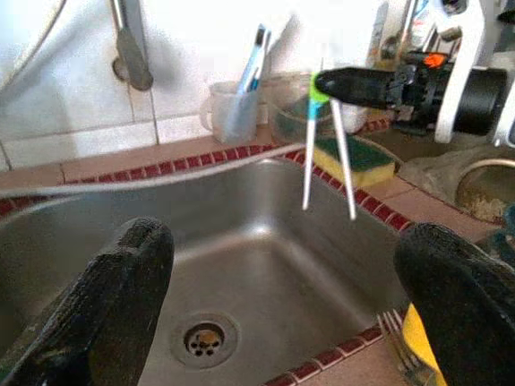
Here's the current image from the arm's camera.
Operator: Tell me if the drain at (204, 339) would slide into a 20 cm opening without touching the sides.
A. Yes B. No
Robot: A
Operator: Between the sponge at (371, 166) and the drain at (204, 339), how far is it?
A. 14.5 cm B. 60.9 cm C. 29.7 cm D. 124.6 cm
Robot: C
